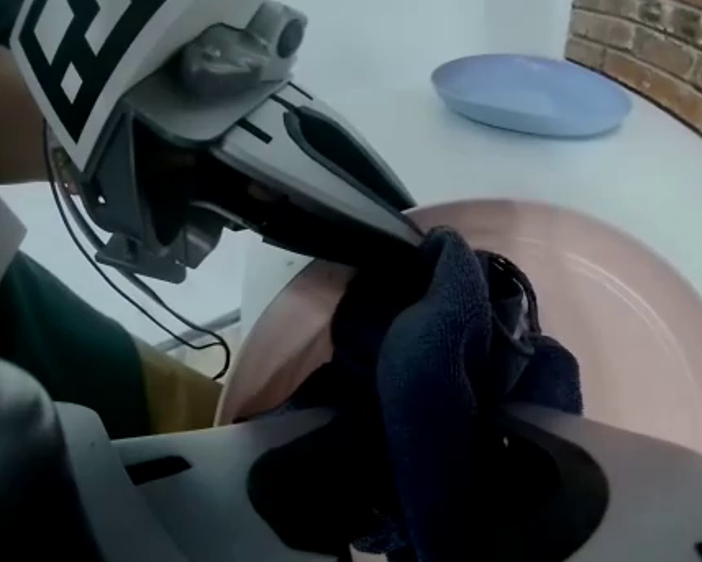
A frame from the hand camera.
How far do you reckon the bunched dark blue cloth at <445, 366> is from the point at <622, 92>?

0.392 m.

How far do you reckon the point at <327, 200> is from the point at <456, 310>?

0.060 m.

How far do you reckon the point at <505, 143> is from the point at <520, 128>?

0.021 m.

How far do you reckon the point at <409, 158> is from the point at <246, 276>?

0.181 m.

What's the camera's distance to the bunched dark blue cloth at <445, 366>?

0.072 m.

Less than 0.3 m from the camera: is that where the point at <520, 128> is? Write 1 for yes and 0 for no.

1

